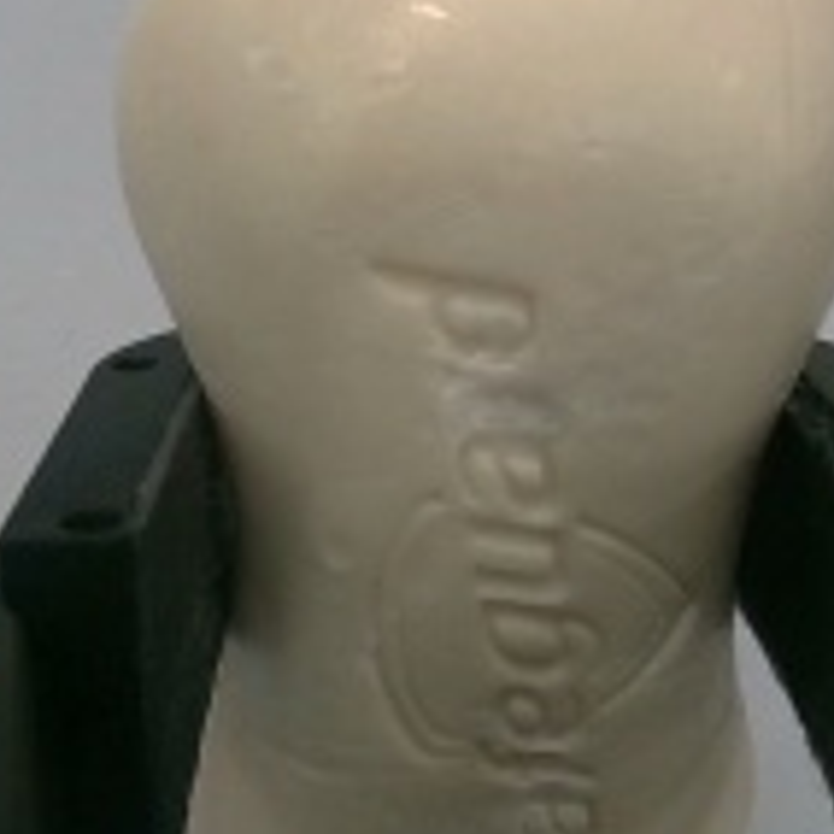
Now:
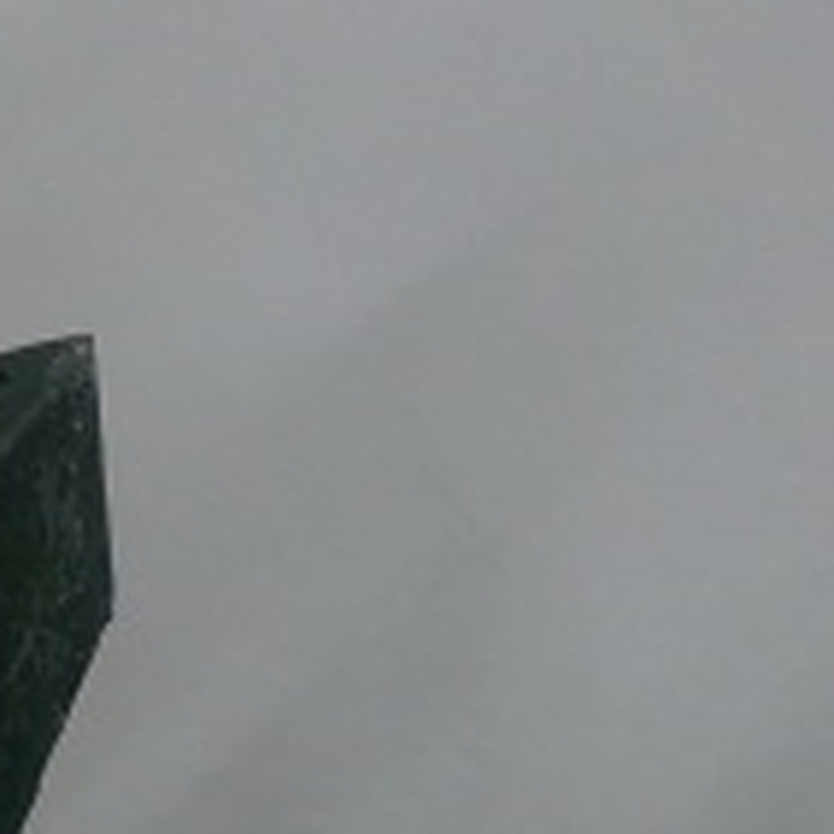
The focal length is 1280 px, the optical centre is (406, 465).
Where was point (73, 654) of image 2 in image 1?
on the gripper
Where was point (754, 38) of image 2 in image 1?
out of view
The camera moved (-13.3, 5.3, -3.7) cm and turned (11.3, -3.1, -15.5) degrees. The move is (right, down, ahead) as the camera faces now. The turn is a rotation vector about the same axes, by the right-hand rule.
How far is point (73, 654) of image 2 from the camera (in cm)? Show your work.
In image 1: it moves with the camera, so can't triangulate
Depth by eye ≈ 10.3 cm
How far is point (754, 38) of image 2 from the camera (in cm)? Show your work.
In image 1: out of view, so can't triangulate
Depth by eye ≈ 22.6 cm
